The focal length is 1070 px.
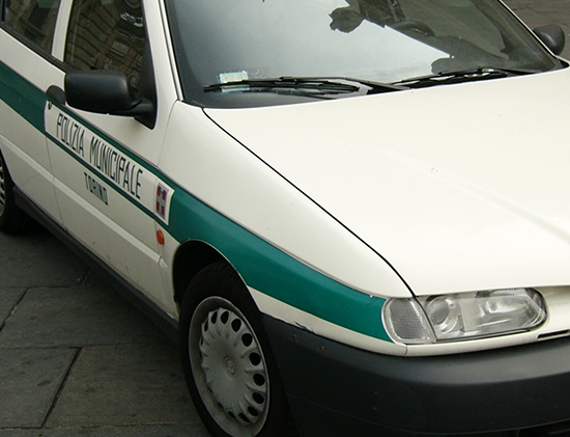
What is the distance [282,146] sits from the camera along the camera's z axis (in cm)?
320

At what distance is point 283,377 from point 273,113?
930mm

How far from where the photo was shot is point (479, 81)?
380 cm

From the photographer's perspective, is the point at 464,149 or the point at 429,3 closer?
the point at 464,149

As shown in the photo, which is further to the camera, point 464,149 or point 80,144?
point 80,144

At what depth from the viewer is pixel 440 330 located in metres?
2.65

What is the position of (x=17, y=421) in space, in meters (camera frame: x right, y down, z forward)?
(-0.89, 0.68, 3.66)

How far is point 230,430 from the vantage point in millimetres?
3320

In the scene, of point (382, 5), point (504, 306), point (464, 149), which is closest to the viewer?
point (504, 306)

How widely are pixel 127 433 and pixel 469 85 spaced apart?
5.47 ft

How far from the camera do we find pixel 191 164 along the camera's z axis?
3.33 metres

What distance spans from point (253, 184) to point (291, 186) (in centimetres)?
14

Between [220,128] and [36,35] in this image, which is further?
[36,35]

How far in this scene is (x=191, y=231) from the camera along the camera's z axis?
3.27 meters

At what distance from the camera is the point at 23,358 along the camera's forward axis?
416 centimetres

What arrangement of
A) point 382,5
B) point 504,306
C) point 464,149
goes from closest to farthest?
point 504,306, point 464,149, point 382,5

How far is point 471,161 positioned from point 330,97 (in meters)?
0.66

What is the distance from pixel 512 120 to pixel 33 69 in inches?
85.7

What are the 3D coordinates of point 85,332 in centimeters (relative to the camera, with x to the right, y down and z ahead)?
(-80, 46, 437)

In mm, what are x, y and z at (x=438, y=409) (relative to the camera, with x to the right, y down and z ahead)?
(380, 472, 2619)

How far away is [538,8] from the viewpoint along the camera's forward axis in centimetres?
1399

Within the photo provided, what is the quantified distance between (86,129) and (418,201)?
163 cm

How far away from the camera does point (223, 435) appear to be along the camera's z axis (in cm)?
334
